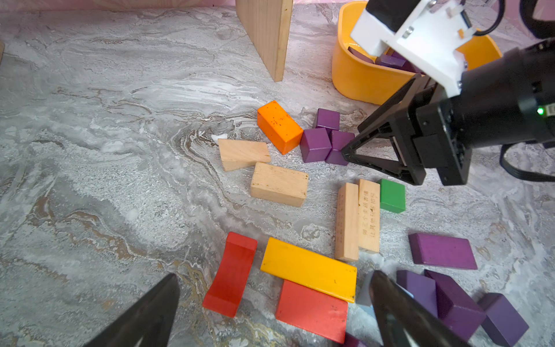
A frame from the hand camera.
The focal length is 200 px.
Q: Suppose the robot is aiming for the orange block near (x=278, y=125) but is positioned above the purple brick near (x=440, y=251) by mistake. To fix this, should it move left or right?
A: left
B: right
A: A
Q: With the origin at the yellow block near (x=291, y=263) and x increasing to the left in the image, is the purple brick near (x=440, y=251)'s x coordinate negative or positive?
A: positive
B: negative
A: B
Q: Which side of the yellow-orange storage bin near (x=367, y=82) would you tap to send it toward the middle of the picture, right or left?
A: left
B: right
A: B
